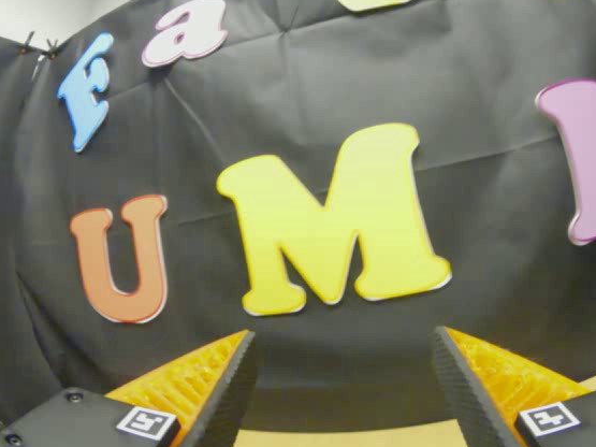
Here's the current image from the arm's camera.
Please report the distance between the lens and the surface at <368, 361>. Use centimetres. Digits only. 52
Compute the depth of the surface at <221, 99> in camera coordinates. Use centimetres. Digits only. 62
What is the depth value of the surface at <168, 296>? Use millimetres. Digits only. 627
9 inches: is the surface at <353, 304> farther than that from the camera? Yes
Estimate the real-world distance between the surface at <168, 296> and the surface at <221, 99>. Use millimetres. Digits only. 444
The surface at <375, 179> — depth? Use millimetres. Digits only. 522
